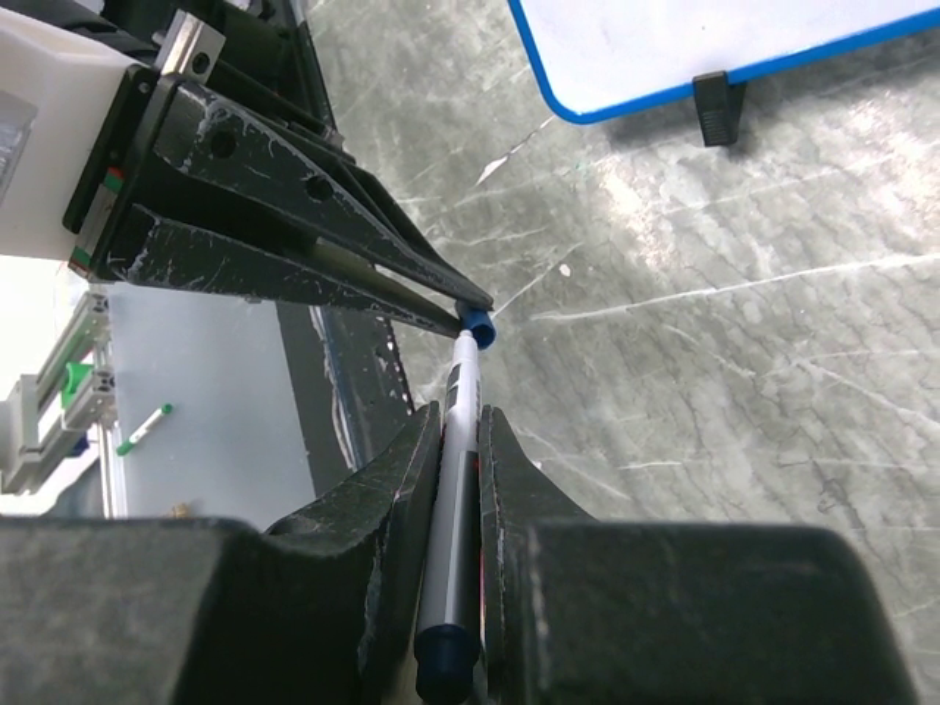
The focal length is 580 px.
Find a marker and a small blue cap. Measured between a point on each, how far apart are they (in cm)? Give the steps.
Marker: pixel (165, 410), depth ≈ 61.6 cm
Small blue cap: pixel (475, 319), depth ≈ 21.5 cm
Offset in the image plane ≈ 34.6 cm
Depth offset = 61.6 - 21.5 = 40.1 cm
Distance = √(offset in the image plane² + depth offset²) = √(34.6² + 40.1²) = 53.0 cm
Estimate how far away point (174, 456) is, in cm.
60.0
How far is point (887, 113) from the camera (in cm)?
21.9
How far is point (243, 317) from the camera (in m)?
0.528
